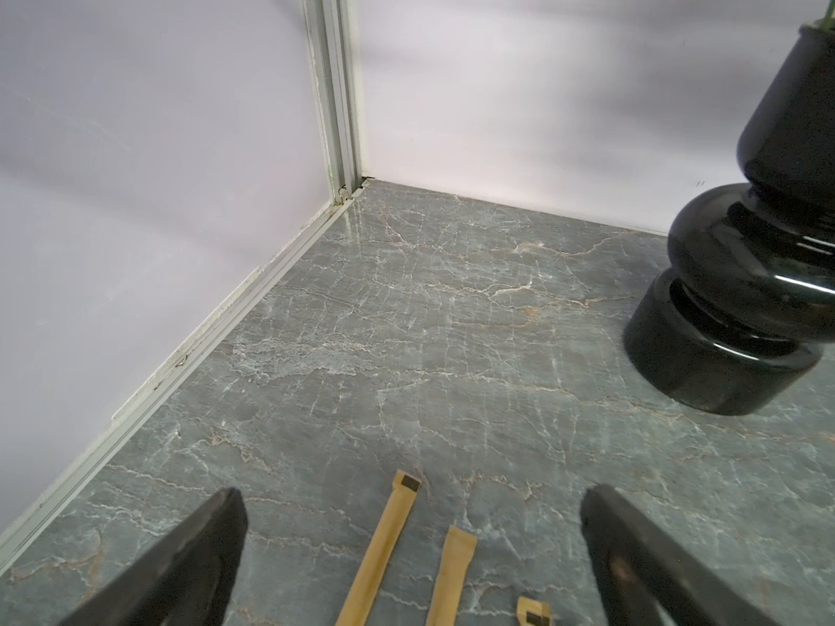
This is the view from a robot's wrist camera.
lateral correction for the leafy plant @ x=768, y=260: right
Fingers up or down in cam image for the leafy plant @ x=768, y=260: up
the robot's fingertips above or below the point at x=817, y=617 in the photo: above
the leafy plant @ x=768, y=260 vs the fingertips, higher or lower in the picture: higher
